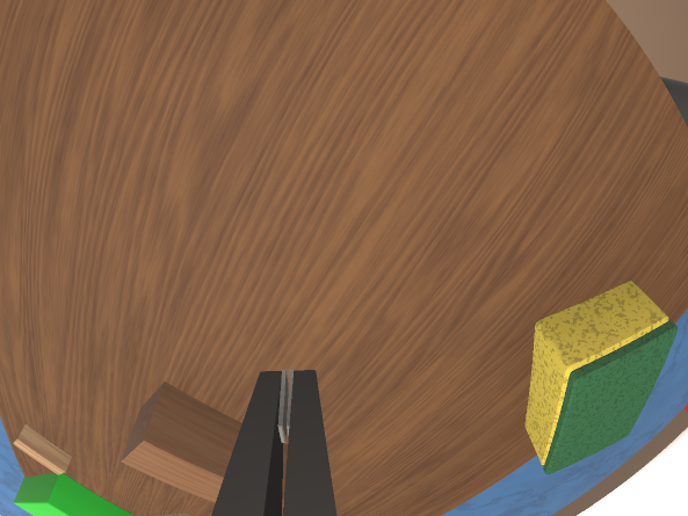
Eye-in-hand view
Projected onto the approach axis, the distance from the fingertips to the block at column 183, row 442 comes to 0.5 inches.
Measured against the spot at pixel column 304, row 193 and the block at column 42, row 450, the gripper tips sit closer to the spot at pixel column 304, row 193.
The gripper-frame move from the fingertips to the sponge at column 594, row 373 is 4.5 inches to the right, 0.3 inches down and 0.2 inches back.
The side of the gripper that the block at column 183, row 442 is on is the left.
Measured against the claw, the spot at pixel column 248, row 245 lies left.
